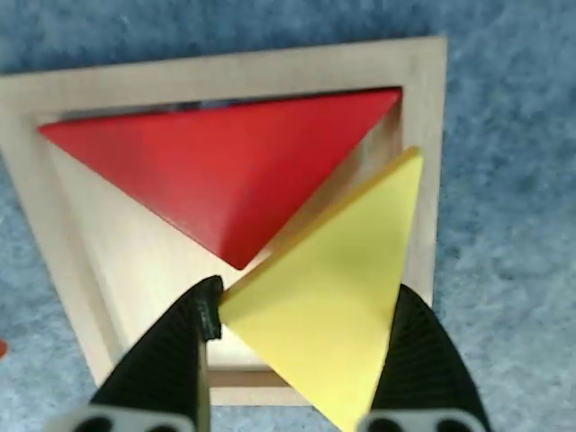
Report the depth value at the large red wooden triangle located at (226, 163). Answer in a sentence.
The large red wooden triangle located at (226, 163) lies at roughly 108 mm from the camera.
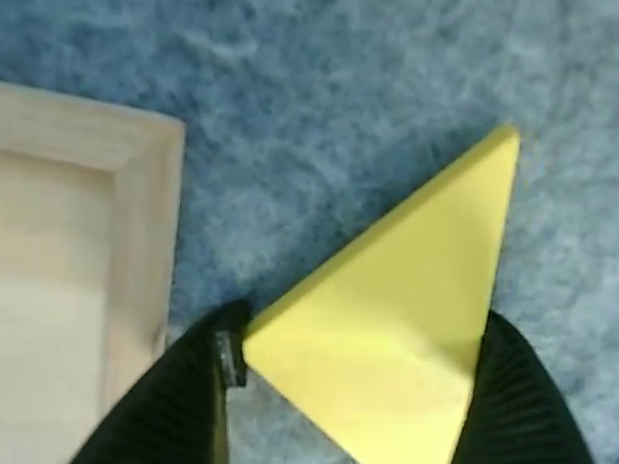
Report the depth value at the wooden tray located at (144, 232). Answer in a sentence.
The wooden tray located at (144, 232) lies at roughly 105 mm from the camera.
